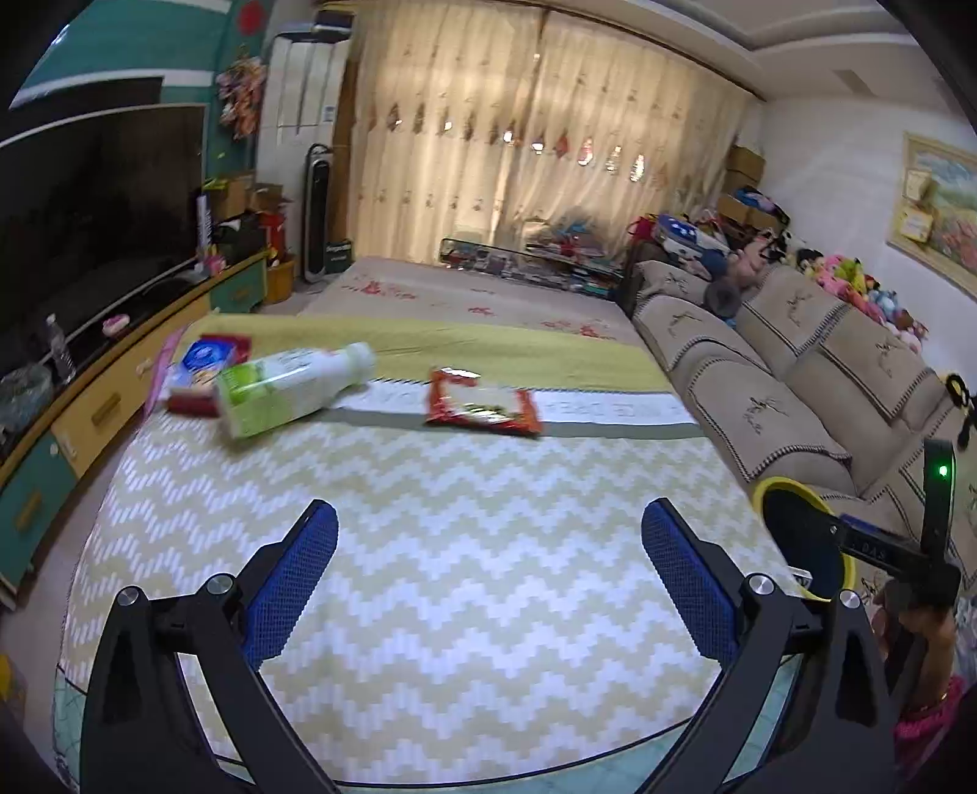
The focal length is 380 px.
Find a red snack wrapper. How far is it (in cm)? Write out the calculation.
Pixel: (482, 409)
Edges: (426, 394), (536, 408)
Apparent span = sqrt((536 - 426)^2 + (408 - 394)^2) = 111 px
True span ≈ 11.1 cm
Depth = focal length * true span / apparent span = 380 * 11.1 / 111 = 38.0 cm
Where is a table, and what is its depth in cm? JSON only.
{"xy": [477, 611], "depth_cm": 20.7}
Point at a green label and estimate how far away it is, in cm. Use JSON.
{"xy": [286, 391], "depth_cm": 26.3}
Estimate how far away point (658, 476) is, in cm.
33.6
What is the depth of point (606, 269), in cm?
250.1
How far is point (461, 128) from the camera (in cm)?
219.7
